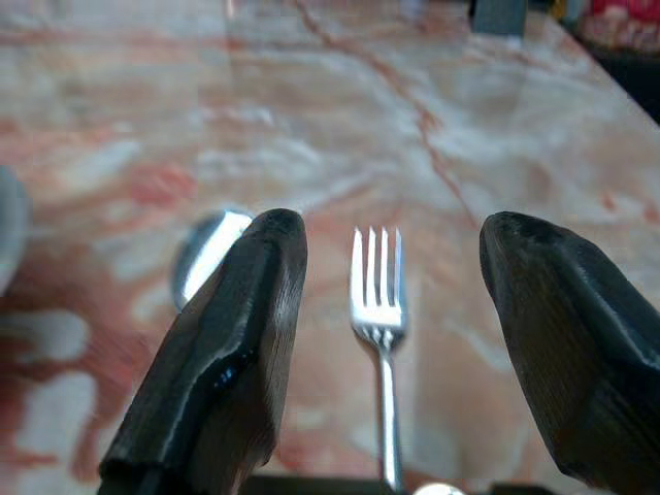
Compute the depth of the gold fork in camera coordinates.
Gold fork not found.

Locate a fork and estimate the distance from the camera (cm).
<377, 299>, 17.7cm

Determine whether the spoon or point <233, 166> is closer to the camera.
The spoon.

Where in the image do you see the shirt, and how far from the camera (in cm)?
No shirt in this image.

